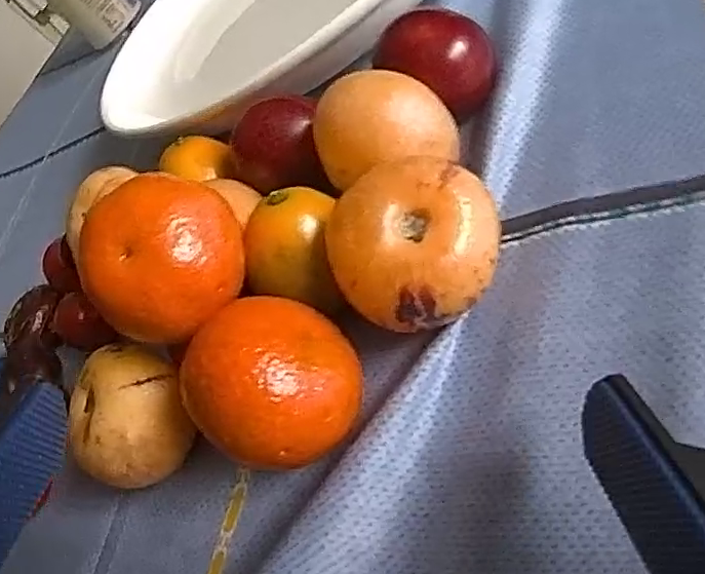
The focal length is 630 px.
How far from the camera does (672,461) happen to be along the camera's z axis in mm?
82

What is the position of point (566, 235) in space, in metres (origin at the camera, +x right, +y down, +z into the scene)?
(0.057, -0.013, 0.161)

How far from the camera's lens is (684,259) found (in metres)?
0.14

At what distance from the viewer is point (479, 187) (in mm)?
153

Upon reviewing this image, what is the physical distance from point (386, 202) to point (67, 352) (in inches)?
8.03

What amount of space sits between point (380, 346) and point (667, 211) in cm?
8.7

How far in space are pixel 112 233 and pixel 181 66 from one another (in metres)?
0.24

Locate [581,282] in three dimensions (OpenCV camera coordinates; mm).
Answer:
(57, 0, 151)

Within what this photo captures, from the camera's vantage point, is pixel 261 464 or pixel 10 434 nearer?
pixel 10 434

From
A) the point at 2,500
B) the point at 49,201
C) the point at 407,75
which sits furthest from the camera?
the point at 49,201

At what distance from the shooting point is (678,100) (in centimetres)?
15.8

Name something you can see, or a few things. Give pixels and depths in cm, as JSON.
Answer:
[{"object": "oranges", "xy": [271, 384], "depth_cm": 14.7}]

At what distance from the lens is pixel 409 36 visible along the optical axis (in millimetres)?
190

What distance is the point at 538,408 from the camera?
14.2cm

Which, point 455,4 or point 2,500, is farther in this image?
point 455,4

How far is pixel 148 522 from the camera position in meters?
0.19

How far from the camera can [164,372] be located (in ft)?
0.61
